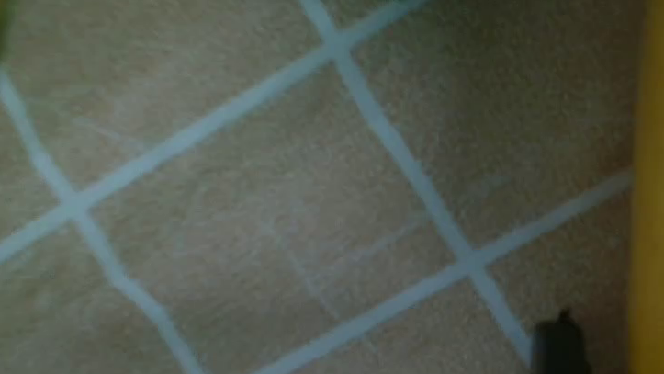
Need depth of the surface at (649, 148) from the camera.
A) 10 cm B) 6 cm
=> A
So how far away from us is the surface at (625, 173) in this picture?
A) 21 cm B) 12 cm
=> B
Looking at this photo, what's the depth of the surface at (620, 124)?
A) 24 cm B) 12 cm
=> B
I'm wondering how far the surface at (34, 277) is from the surface at (631, 357).
A) 10 cm B) 27 cm C) 16 cm
=> A
Guess how far the surface at (34, 277) is from the lens.
A) 15 cm B) 7 cm
=> A
